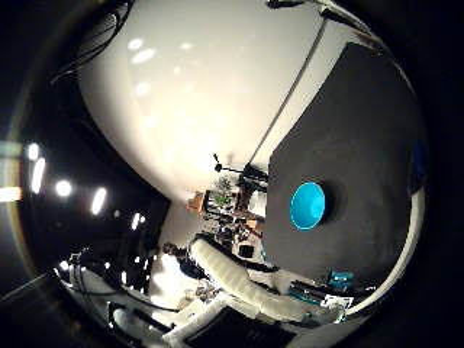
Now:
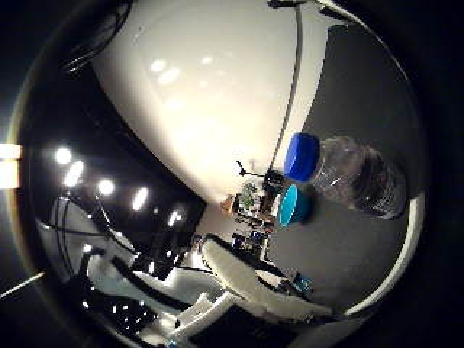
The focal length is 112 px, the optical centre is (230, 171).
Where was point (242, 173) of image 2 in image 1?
[218, 168]
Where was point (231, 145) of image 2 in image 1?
[208, 136]
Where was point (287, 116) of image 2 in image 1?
[280, 111]
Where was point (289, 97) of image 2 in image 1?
[288, 93]
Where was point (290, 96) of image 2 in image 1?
[289, 92]
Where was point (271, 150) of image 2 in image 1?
[256, 144]
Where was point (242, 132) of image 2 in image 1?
[225, 122]
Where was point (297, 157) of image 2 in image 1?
moved
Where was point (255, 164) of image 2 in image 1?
[233, 159]
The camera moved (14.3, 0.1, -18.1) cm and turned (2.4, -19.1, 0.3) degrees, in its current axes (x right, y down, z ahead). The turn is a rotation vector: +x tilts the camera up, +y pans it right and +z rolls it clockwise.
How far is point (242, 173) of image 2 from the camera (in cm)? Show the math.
Match in image 1: (218, 168)
Lens distortion: small
Corrected for the turn = (218, 168) rotated by (-2.4, 19.1, -0.3) degrees = (256, 173)
Disparity in x = 256 − 242 = 14 px
Pixels from centre = 256 − 230 = 26 px
Depth = (focal length × move right − pixels from centre × move ahead) / disparity = (112 × 14.3 − 26 × (-18.1)) / 14 = (1601.6 − (-470.6)) / 14 = 2072.2 / 14 = 148.0 cm
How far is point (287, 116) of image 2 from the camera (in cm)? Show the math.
Match in image 1: (280, 111)
Lens distortion: too large to triangulate
Depth by eye ≈ 75.8 cm
